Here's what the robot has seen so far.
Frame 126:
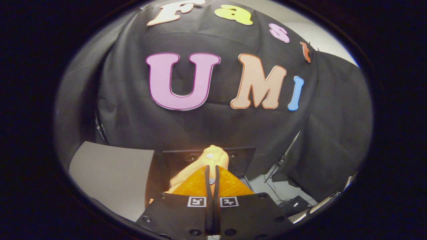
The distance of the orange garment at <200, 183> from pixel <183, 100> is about 421 mm.
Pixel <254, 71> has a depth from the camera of 414 mm.
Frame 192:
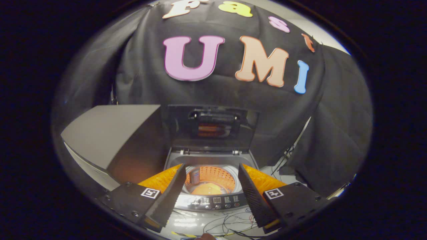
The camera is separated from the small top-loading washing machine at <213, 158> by 437 mm.
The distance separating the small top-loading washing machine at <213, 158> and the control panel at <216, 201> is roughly 212 mm.
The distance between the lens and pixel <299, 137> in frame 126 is 903 mm.
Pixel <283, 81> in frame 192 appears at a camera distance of 515 mm.
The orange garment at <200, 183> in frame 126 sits 95 mm from the camera.
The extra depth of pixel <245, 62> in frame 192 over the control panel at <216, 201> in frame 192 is 178 mm.
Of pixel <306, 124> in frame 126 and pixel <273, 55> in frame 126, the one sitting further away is pixel <306, 124> in frame 126.
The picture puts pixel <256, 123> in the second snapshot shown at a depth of 425 mm.
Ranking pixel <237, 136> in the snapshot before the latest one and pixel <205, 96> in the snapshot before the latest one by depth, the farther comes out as pixel <237, 136> in the snapshot before the latest one.
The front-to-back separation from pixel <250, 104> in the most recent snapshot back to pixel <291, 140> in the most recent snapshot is 232 mm.
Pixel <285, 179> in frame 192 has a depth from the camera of 971 mm.
